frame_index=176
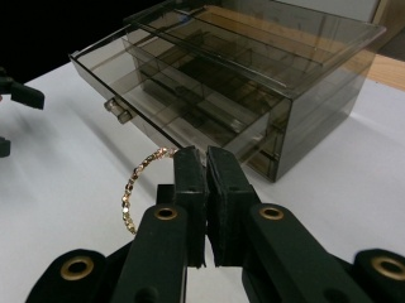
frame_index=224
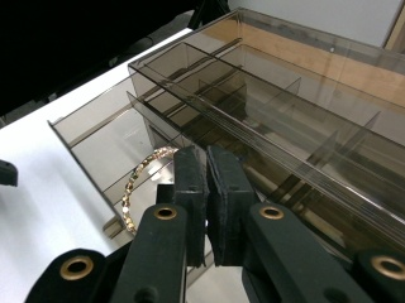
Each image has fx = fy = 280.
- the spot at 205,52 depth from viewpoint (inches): 10.4
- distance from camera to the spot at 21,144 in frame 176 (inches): 13.6
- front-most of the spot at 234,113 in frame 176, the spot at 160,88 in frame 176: spot at 234,113 in frame 176
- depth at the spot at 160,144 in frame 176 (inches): 8.9
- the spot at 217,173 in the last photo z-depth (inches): 3.6
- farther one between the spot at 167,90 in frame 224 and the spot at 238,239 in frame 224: spot at 167,90 in frame 224
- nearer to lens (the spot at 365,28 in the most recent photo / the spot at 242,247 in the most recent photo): spot at 242,247 in the most recent photo
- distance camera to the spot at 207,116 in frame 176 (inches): 11.8
